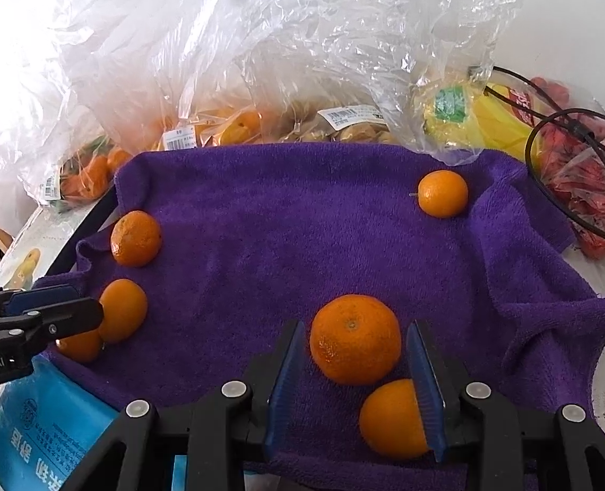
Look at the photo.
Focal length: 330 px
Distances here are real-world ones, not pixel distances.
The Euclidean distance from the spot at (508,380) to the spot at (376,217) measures 13.6 centimetres.
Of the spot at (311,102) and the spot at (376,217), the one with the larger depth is the spot at (311,102).
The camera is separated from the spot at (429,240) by 19.4 centimetres.
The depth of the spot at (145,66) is 21.6 centimetres.
